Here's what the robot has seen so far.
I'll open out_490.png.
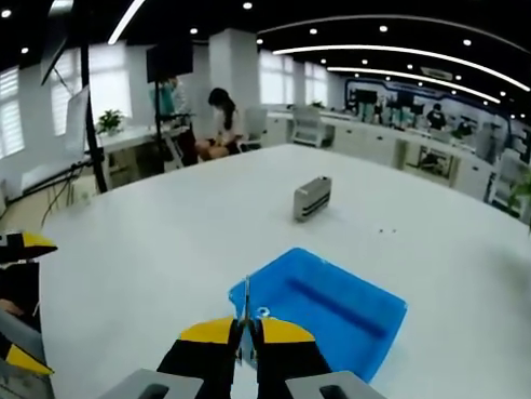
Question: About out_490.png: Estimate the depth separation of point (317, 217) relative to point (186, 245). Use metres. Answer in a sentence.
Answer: With point (186, 245) set to zero depth, point (317, 217) sits at 0.098 m.

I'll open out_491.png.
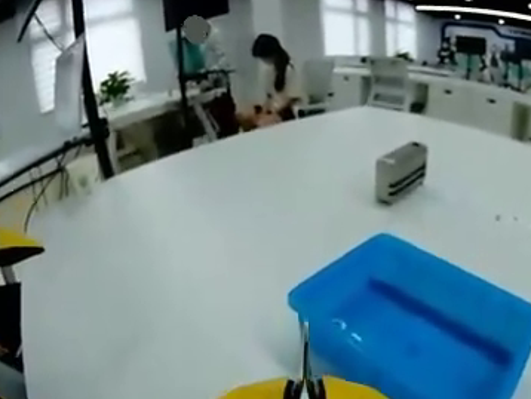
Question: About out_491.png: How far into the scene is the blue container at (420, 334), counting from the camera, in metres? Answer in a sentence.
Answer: The distance from the camera to the blue container at (420, 334) is 0.222 m.

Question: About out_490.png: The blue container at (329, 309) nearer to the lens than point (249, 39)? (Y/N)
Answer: Y.

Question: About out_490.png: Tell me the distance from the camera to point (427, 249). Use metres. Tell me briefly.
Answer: The photo places point (427, 249) at a depth of 0.370 m.

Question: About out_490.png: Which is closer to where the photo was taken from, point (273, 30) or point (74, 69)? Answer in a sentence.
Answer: In the comparison between point (273, 30) and point (74, 69), the closer to the camera is point (74, 69).

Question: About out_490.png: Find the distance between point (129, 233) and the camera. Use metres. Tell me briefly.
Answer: The photo places point (129, 233) at a depth of 0.400 m.

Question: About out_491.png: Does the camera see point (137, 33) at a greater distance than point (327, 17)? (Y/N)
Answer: N.

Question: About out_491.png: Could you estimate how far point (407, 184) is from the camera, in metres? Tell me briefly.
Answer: The depth of point (407, 184) is 0.437 m.

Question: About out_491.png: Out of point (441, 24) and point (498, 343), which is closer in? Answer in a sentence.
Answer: In the depth comparison of point (441, 24) and point (498, 343), the closer one is point (498, 343).

